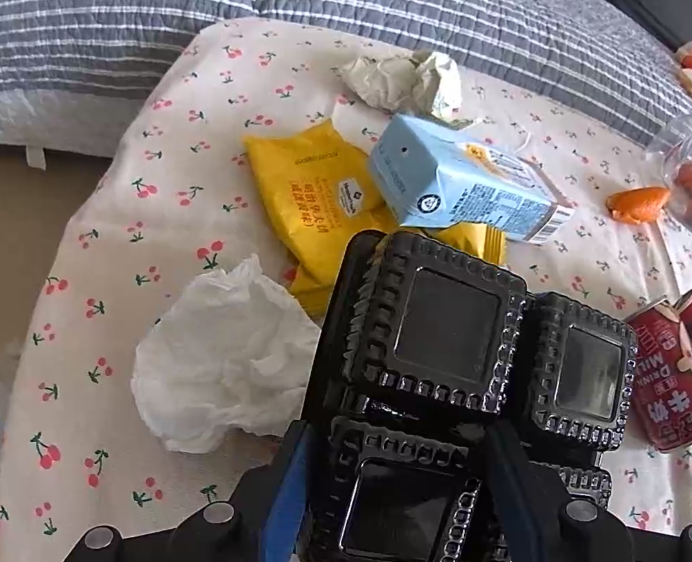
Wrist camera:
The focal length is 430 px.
(1) Along the viewing direction, how far away is the crumpled wrapper near [402, 78]? Measure in meters. Number only.
Solution: 0.283
(2) Can you tell how far the crumpled white tissue near [223, 365] is from the camera? Measure in meters. Number only.
Solution: 0.150
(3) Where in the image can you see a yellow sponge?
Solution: not in view
